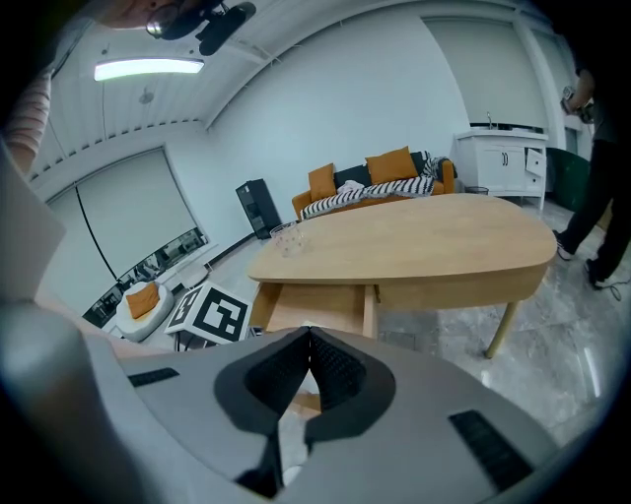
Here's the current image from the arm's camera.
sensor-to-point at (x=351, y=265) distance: 0.303m
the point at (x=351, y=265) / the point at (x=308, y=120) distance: 2.264m
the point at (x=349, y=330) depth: 0.300m
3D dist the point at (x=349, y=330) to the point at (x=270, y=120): 2.755m
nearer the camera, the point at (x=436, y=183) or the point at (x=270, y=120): the point at (x=436, y=183)
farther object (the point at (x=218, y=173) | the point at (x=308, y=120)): the point at (x=218, y=173)
